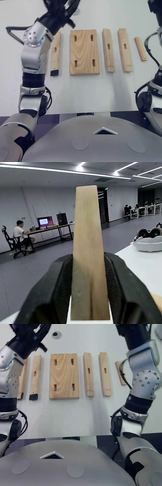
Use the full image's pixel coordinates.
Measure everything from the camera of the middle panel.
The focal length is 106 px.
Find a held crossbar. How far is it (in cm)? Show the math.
Pixel: (87, 225)
Opposite edges: (90, 185), (90, 320)
Apparent span = 320 - 185 = 135 px
True span: about 13.6 cm
Depth = focal length * true span / apparent span = 106 * 13.6 / 135 = 10.7 cm
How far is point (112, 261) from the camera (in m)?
0.074
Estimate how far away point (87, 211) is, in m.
0.113
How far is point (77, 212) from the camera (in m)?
0.113
